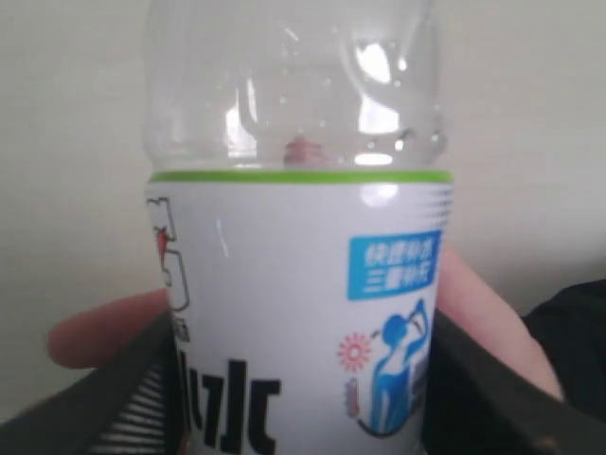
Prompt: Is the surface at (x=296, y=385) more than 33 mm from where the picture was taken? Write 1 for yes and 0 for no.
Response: 1

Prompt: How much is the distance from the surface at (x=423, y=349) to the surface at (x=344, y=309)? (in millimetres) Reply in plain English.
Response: The distance is about 23 mm.

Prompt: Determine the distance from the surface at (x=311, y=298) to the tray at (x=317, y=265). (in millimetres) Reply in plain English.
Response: I don't see the tray anywhere in the frame.

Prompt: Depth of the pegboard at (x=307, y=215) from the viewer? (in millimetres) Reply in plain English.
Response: I'd need a view that shows the pegboard, and this one doesn't.

